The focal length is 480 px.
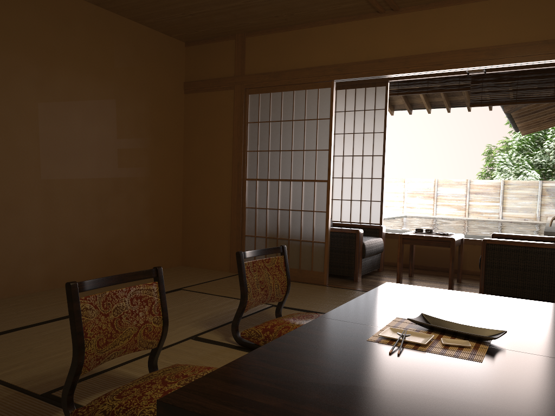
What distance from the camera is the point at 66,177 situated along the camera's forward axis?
13.6ft

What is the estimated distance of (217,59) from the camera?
16.8 ft

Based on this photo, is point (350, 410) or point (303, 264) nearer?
point (350, 410)

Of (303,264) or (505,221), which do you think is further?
(505,221)

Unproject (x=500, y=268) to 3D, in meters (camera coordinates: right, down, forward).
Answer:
(1.93, 0.44, 4.15)

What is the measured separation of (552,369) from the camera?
155 centimetres

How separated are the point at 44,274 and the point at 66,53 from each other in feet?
6.16

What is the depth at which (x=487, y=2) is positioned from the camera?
3808 millimetres

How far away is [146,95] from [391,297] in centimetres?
346

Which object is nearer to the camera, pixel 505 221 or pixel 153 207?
pixel 153 207

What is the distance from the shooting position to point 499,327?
2017 mm

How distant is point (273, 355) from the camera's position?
1606mm

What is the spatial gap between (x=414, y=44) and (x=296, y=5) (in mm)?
1066

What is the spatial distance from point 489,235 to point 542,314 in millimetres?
4886

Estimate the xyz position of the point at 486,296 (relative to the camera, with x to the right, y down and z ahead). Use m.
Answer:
(1.15, 0.43, 2.65)

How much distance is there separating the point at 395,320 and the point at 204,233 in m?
3.50

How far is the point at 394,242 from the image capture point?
5.95m

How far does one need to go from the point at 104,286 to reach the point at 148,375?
0.40 meters

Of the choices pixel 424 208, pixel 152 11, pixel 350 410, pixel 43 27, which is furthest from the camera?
pixel 424 208

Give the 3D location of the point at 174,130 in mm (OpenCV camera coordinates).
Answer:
(-1127, -959, 5273)

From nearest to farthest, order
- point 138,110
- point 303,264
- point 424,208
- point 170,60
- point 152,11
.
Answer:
point 152,11
point 138,110
point 170,60
point 303,264
point 424,208

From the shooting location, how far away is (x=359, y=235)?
15.7 ft

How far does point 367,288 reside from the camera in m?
4.52
